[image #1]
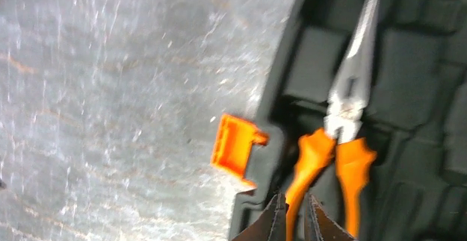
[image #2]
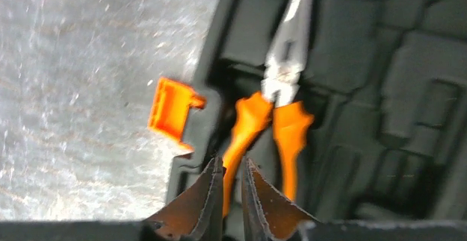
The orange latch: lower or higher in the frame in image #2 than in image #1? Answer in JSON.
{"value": "higher"}

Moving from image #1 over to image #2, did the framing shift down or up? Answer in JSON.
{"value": "down"}

